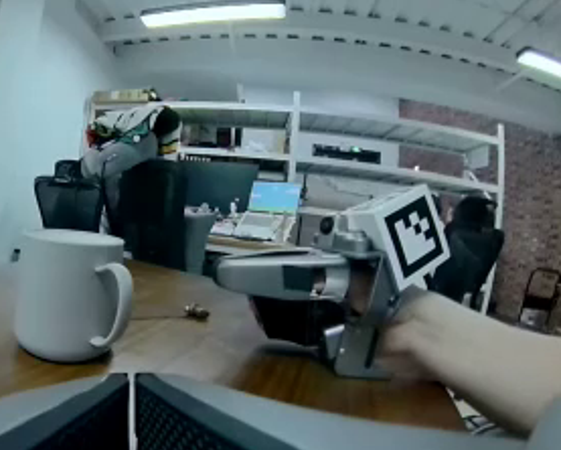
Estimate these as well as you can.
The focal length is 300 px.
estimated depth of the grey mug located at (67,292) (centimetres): 17.5
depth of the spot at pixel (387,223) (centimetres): 24.0
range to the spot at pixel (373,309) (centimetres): 23.7
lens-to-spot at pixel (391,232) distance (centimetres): 24.0
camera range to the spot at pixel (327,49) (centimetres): 294.3
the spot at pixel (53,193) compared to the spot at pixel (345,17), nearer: spot at pixel (53,193)
